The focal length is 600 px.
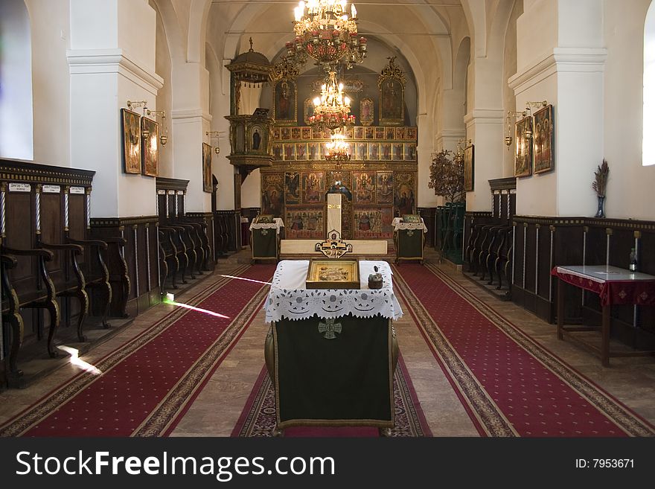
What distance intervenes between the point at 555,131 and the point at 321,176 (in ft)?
54.8

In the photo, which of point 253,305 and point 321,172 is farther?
point 321,172

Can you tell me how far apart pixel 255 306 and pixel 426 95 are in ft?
49.3

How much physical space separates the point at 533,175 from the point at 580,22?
2142 mm

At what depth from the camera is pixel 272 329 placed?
3.95m

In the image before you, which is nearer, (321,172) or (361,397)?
(361,397)

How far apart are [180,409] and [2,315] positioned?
75.0 inches

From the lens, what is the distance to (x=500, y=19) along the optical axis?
12867mm

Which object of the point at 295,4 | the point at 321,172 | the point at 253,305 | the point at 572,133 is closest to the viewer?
the point at 572,133

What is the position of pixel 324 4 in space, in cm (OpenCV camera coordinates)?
(-5, -338, 843)

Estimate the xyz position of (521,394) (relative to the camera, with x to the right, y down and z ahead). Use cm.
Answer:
(161, 124, 497)

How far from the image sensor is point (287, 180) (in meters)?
24.0

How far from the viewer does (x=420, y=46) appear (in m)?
21.2

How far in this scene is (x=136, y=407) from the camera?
4668mm

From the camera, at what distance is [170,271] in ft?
38.5

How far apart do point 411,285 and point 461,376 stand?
5939mm

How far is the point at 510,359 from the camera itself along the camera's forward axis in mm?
6094

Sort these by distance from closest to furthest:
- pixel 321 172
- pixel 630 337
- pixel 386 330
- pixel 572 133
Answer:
pixel 386 330
pixel 630 337
pixel 572 133
pixel 321 172

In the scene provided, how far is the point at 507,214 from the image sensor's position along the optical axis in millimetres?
12047

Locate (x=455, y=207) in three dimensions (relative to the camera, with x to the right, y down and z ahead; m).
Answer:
(3.37, -0.98, 15.80)

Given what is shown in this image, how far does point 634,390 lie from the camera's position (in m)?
5.03

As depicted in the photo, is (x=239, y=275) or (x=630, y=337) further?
(x=239, y=275)

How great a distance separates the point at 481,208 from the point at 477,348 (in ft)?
25.2
